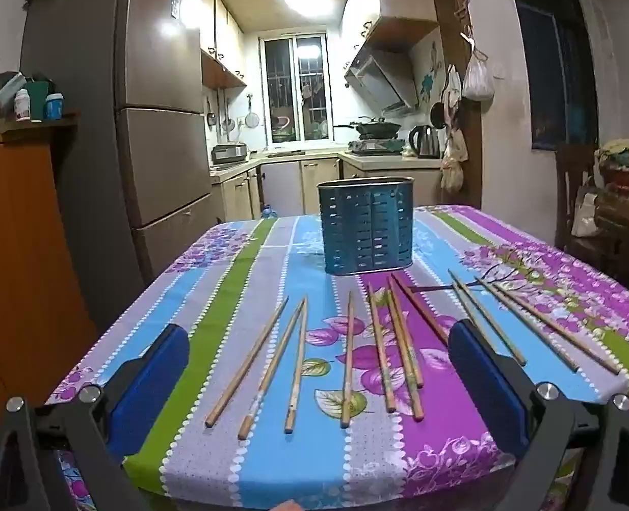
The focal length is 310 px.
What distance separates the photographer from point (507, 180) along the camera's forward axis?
4.392ft

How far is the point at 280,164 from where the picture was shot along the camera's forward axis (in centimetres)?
299.6

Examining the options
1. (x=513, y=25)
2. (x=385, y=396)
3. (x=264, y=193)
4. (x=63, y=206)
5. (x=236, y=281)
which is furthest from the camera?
(x=264, y=193)

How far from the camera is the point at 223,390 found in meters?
0.281

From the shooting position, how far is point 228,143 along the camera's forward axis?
10.650ft

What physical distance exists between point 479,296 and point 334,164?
2.733 metres

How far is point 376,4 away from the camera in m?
1.314

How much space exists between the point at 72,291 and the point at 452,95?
1.771 meters

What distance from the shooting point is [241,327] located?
39.0 centimetres

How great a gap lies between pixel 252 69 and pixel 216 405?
3.589m

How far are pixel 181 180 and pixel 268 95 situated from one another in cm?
268.6

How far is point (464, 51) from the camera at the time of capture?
3.777 ft

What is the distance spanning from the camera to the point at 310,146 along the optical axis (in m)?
3.348

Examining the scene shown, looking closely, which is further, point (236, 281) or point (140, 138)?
point (140, 138)

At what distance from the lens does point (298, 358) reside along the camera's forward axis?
0.320 meters

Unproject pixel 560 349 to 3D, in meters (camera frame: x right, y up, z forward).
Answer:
(0.270, -0.108, 0.254)

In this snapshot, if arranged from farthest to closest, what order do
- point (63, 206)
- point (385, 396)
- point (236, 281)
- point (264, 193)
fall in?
point (264, 193) → point (63, 206) → point (236, 281) → point (385, 396)

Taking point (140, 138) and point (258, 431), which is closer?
point (258, 431)

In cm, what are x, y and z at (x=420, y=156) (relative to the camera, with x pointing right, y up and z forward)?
(62.4, 57.9, 170.9)

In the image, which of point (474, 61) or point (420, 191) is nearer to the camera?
point (474, 61)

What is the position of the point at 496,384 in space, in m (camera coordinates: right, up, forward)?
(0.055, -0.040, 0.078)

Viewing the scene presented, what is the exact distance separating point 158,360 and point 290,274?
443 millimetres

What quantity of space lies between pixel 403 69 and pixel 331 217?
2.064 metres
